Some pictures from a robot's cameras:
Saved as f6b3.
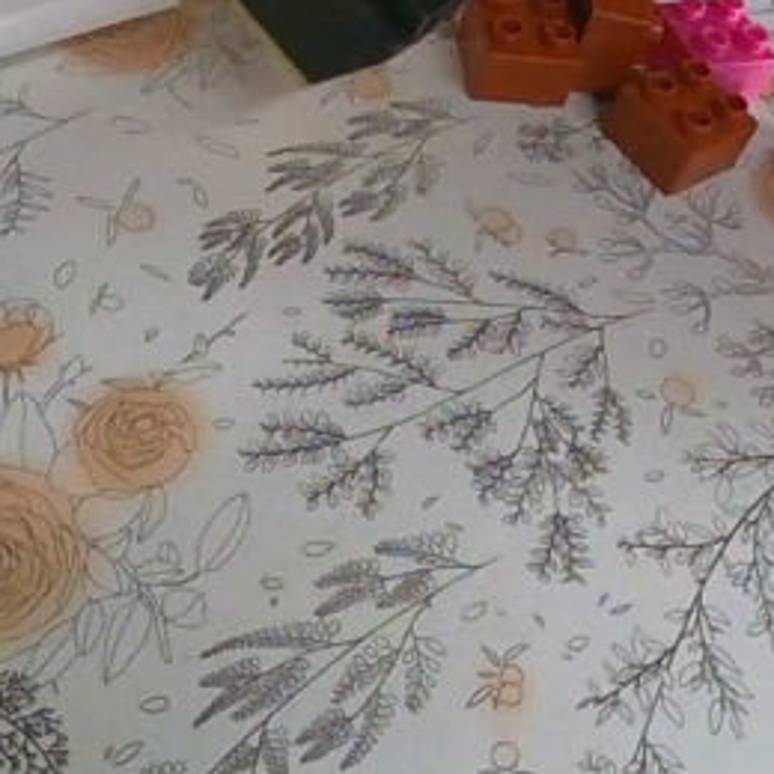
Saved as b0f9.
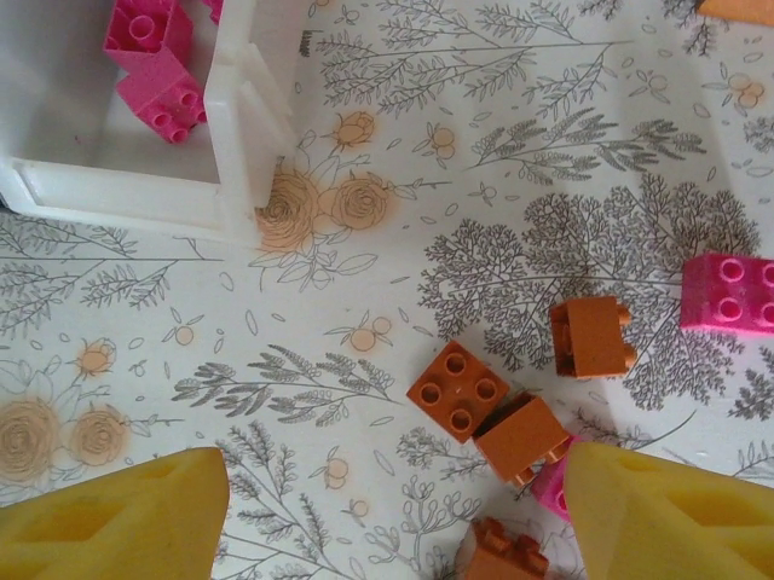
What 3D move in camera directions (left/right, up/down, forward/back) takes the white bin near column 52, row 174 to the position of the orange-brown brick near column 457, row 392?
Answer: right 17.4 cm, down 9.2 cm and back 0.4 cm
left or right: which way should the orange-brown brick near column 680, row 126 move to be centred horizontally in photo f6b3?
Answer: left
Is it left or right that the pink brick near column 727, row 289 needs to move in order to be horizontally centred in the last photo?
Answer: left
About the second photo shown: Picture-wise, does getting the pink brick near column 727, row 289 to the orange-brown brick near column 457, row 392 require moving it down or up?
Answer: down
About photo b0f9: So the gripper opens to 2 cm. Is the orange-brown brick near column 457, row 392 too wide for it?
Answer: yep
